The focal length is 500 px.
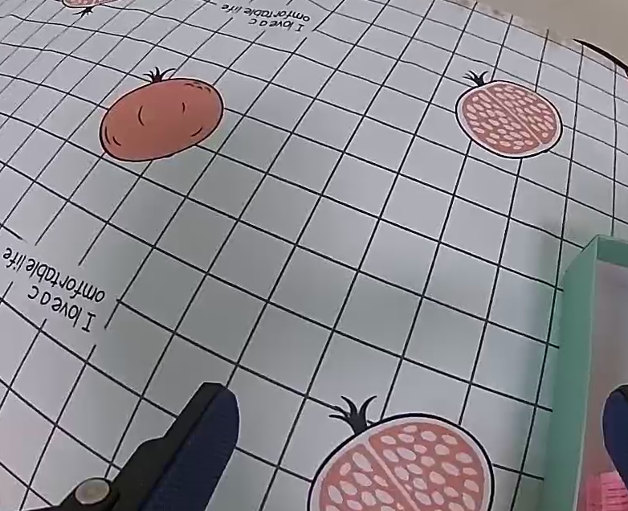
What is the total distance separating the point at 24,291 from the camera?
202 mm

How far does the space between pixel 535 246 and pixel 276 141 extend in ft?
0.479

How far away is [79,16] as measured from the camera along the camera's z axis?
0.295 meters

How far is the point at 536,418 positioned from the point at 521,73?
0.244m

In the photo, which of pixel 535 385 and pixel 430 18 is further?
pixel 430 18

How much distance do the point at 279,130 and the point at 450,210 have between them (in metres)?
0.100

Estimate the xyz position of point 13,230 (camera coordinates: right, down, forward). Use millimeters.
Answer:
(-154, -11, 215)

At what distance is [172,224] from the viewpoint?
0.224 m

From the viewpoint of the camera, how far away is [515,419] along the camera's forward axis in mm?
193

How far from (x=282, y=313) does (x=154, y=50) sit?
192mm

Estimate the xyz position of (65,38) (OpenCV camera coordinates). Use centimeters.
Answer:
(-17.7, -14.2, 28.2)

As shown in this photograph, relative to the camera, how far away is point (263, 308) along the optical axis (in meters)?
0.209

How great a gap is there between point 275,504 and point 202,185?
0.484 ft

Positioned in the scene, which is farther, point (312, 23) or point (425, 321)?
point (312, 23)

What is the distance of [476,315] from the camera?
214 millimetres

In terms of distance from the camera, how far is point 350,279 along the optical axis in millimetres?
219

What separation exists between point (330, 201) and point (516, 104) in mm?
155

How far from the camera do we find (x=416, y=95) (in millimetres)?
285

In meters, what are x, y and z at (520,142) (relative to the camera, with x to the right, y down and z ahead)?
(0.124, -0.070, 0.275)

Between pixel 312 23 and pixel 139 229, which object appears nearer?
pixel 139 229

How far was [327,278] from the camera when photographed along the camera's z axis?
21.8 centimetres
